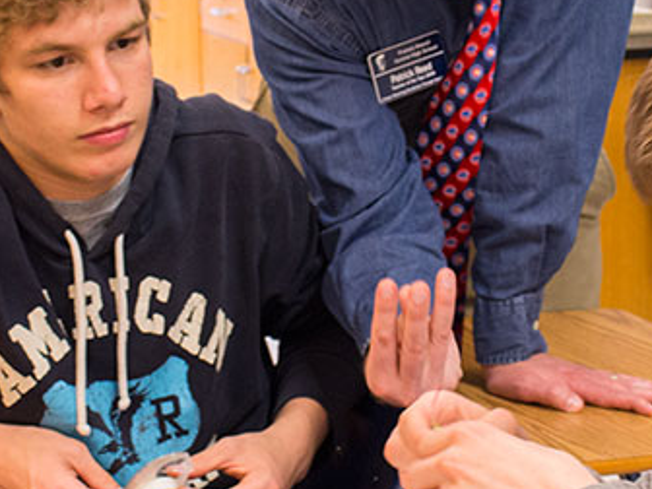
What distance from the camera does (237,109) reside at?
5.93 feet

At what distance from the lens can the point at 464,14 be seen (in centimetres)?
186

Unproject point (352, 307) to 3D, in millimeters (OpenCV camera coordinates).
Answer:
(26, 63, 1676)

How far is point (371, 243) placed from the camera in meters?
1.70

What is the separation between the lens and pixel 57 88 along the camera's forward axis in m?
1.61

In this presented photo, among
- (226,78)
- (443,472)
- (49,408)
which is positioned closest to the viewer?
(443,472)

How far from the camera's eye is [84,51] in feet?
5.30

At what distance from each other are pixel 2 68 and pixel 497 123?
538 millimetres

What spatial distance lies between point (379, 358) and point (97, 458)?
33 centimetres

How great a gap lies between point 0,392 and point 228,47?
4.28 meters

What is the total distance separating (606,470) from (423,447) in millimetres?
414

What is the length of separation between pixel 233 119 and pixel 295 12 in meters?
0.14

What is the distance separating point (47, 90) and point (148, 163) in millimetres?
134

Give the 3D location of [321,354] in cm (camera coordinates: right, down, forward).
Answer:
(0, 12, 180)

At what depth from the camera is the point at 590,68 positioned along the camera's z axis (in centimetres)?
182

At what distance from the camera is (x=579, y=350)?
1885mm

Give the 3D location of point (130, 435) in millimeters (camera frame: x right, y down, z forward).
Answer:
(-193, 189, 1673)

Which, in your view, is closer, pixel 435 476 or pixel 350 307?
pixel 435 476

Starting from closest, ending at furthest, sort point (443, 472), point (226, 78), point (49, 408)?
point (443, 472) → point (49, 408) → point (226, 78)

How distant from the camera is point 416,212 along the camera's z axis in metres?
1.76

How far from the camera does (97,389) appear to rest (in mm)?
1665

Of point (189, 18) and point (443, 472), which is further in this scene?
point (189, 18)

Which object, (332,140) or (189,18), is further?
(189,18)
